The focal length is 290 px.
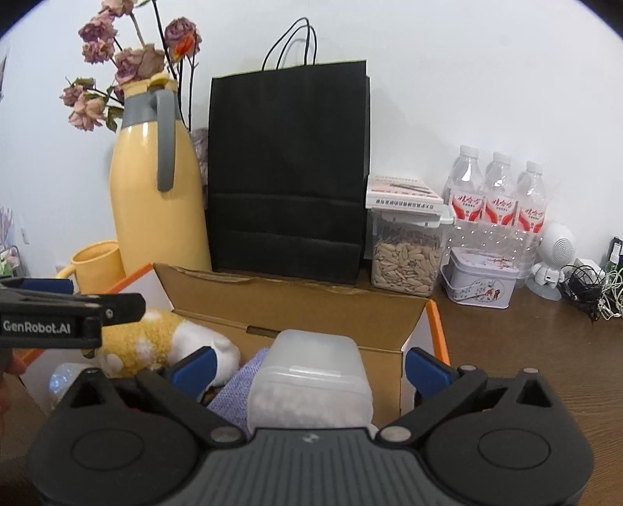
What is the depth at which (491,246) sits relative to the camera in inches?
16.31

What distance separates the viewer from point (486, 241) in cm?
41.4

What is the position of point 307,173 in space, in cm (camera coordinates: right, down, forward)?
(-0.8, -15.2, 38.9)

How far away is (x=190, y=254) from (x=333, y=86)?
300mm

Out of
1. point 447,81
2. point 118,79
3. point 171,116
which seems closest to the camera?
point 171,116

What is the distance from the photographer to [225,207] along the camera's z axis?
17.55 inches

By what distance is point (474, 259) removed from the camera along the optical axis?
0.380 meters

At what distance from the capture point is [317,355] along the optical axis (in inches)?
5.92

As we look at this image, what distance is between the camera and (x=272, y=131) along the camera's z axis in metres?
0.380

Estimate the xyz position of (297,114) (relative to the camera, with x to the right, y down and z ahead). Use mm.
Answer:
(-21, -233, 357)

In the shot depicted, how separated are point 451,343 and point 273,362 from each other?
9.88 inches

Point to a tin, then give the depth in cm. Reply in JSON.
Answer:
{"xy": [483, 280], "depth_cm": 36.2}

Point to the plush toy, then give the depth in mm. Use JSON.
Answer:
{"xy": [163, 342], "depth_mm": 228}

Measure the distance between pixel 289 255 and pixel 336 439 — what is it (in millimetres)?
401

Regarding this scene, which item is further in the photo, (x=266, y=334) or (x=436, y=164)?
(x=436, y=164)

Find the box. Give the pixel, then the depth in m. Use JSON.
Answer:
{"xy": [296, 311], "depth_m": 0.302}

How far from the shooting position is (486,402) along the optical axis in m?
0.075

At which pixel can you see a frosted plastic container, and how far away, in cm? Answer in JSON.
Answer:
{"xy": [311, 373], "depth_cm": 14.3}

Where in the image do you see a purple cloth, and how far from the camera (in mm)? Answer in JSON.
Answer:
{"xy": [237, 393], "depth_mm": 195}

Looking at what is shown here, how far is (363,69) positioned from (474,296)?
34.8 centimetres

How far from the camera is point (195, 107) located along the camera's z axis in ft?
1.588

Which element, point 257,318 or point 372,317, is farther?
point 257,318
